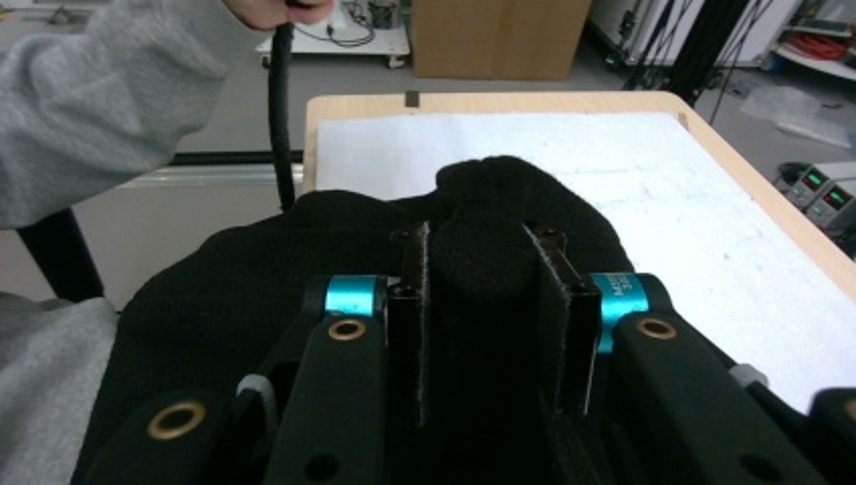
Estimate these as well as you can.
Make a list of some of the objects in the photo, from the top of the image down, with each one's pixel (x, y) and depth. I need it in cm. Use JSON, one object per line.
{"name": "cardboard box", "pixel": [453, 39], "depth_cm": 188.3}
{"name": "clear plastic bag", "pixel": [790, 110], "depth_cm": 206.2}

